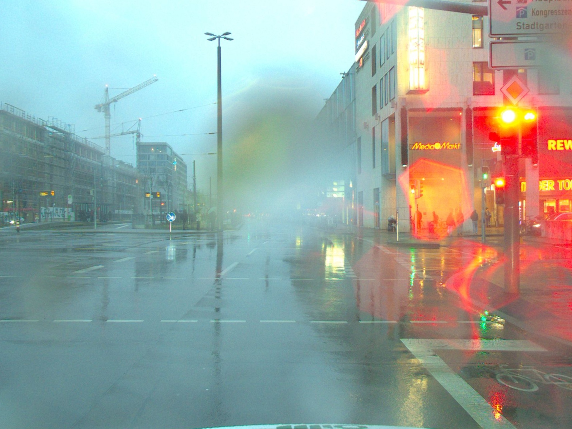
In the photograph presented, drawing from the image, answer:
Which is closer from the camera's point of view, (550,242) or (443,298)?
(443,298)

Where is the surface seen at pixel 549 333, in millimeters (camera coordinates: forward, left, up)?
(7313, -3346, -1435)

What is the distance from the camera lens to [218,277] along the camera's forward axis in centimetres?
1285

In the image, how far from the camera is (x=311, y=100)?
184 feet

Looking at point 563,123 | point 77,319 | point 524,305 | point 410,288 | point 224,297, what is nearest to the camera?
point 77,319

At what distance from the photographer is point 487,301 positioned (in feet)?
32.3

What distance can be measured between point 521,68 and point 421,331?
569cm

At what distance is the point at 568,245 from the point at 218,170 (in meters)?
28.1

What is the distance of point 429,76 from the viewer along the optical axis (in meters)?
10.9

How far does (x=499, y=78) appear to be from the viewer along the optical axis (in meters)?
10.7

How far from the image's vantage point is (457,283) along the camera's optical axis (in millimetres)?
12290

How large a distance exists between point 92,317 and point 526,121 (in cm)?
4405

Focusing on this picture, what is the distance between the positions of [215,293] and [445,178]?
43611 mm

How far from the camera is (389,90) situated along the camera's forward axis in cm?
4808

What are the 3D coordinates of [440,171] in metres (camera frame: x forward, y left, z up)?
(48.52, -13.06, 3.50)

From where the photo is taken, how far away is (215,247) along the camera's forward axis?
44533mm

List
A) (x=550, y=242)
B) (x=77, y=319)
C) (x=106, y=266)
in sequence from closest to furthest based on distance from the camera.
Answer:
(x=77, y=319) → (x=106, y=266) → (x=550, y=242)

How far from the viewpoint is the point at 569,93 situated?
45081mm

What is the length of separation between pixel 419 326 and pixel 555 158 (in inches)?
1816

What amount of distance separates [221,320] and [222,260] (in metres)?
37.9

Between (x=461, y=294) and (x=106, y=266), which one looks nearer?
(x=461, y=294)

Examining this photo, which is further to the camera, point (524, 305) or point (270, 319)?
point (524, 305)

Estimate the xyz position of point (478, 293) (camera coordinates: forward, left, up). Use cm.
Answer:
(1086, -363, -142)
